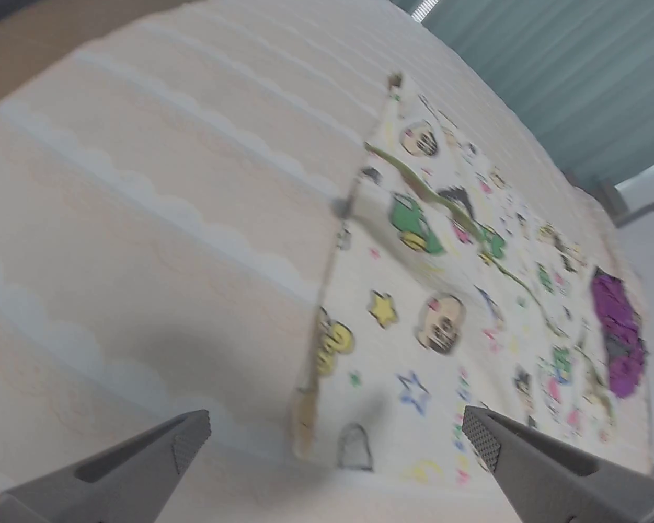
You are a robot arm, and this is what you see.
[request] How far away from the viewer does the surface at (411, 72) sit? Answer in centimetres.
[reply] 43.2 cm.
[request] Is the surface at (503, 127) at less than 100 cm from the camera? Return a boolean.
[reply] True
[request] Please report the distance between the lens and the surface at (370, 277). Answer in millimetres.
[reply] 161 mm.
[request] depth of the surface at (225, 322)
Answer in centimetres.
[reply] 11.5 cm.
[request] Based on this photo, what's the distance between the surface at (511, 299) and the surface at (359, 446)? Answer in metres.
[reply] 0.212 m.
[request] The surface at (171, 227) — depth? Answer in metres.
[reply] 0.122 m.
